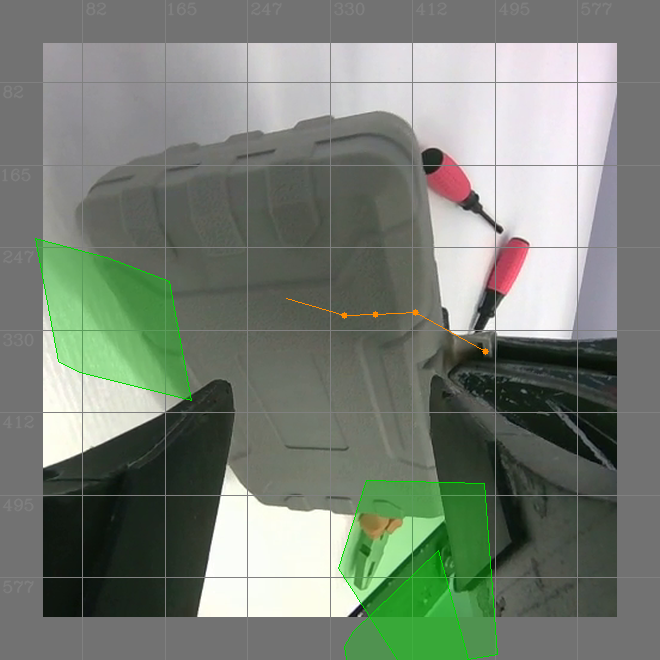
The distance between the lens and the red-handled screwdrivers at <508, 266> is 44 centimetres.
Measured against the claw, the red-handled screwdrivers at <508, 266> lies right.
